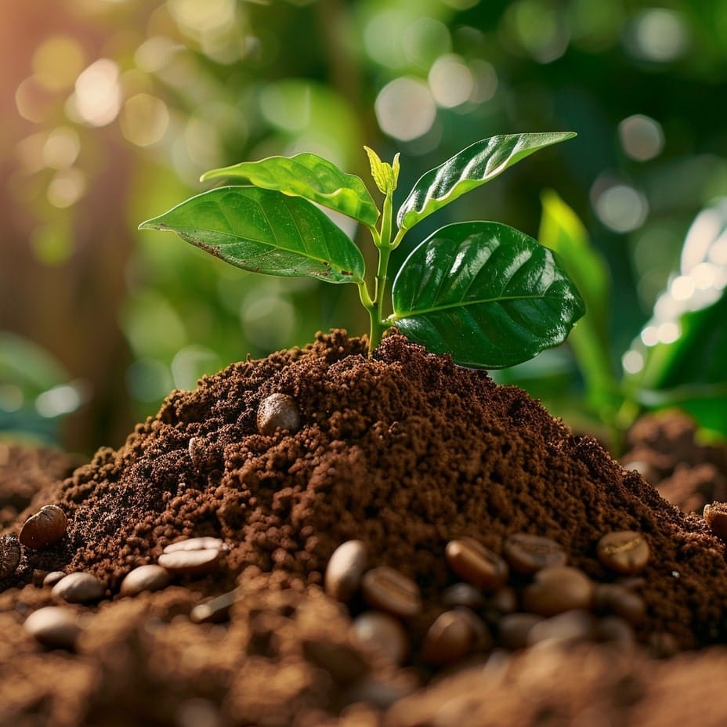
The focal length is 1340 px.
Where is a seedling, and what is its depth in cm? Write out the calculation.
Position in the image: (438, 275)
Endpoints: (140, 225), (580, 298)
Size in pixels = √((580 − 140)² + (298 − 225)²) = 446 px
Physical size ≈ 8.2 cm
Depth = focal length × physical size ÷ size in pixels = 1340 × 8.2 ÷ 446 = 24.6 cm
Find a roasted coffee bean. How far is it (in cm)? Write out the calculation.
Position in the image: (558, 591)
Endpoints: (522, 598), (592, 584)
Size in pixels = √((592 − 522)² + (598 − 584)²) = 71 px
Physical size ≈ 1.1 cm
Depth = focal length × physical size ÷ size in pixels = 1340 × 1.1 ÷ 71 = 20.8 cm
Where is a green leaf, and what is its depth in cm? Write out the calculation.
Position in the image: (265, 233)
Endpoints: (142, 223), (364, 260)
Size in pixels = √((364 − 142)² + (260 − 223)²) = 225 px
Physical size ≈ 4.1 cm
Depth = focal length × physical size ÷ size in pixels = 1340 × 4.1 ÷ 225 = 24.4 cm
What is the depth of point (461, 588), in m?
0.206
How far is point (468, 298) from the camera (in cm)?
24.7
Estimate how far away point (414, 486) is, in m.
0.221
